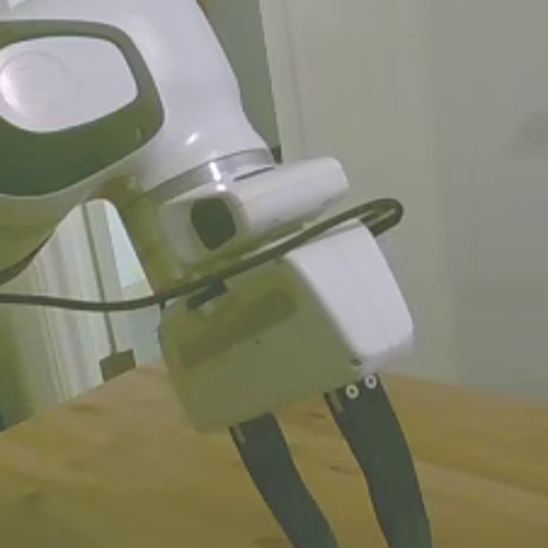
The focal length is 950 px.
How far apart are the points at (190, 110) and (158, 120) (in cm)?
2.6
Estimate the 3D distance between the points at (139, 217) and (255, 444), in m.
0.146
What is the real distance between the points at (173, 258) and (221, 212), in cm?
4.9
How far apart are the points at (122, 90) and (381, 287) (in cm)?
15.1
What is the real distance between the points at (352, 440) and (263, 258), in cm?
9.8
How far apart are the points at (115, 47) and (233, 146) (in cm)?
7.6
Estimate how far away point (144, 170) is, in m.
0.473
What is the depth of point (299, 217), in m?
0.444
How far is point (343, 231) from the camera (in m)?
0.439
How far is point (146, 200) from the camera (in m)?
0.478
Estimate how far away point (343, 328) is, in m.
0.418
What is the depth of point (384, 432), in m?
0.458
